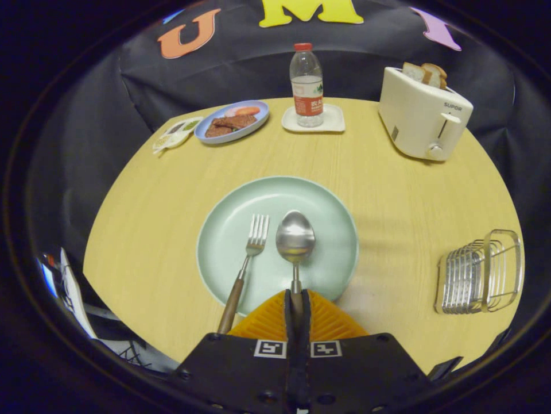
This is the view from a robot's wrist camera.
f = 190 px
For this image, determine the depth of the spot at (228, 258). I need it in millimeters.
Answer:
Approximately 229 millimeters
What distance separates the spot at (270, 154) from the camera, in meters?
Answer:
Approximately 0.341 meters
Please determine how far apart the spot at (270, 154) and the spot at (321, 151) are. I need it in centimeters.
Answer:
Approximately 9.8 centimeters
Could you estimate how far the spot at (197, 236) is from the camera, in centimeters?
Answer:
Approximately 26.7 centimeters
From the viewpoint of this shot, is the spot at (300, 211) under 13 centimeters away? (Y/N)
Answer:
N
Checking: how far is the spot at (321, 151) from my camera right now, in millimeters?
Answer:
Approximately 323 millimeters
